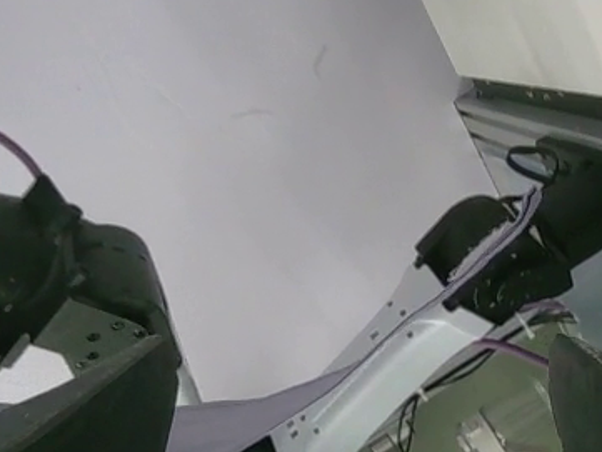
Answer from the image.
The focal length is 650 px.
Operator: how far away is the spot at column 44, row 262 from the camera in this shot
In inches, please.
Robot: Measured from the camera, the spot at column 44, row 262 is 13.1 in away.
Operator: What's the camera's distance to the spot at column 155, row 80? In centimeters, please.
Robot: In this image, the depth of the spot at column 155, row 80 is roughly 71.5 cm.
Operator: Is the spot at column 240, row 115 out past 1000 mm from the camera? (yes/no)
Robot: No
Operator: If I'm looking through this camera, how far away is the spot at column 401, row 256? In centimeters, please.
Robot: The range from the camera to the spot at column 401, row 256 is 80.4 cm.
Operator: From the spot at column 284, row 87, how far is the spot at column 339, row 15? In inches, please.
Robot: Going straight from the spot at column 284, row 87 to the spot at column 339, row 15 covers 3.8 in.
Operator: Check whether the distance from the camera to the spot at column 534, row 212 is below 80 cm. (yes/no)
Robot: Yes
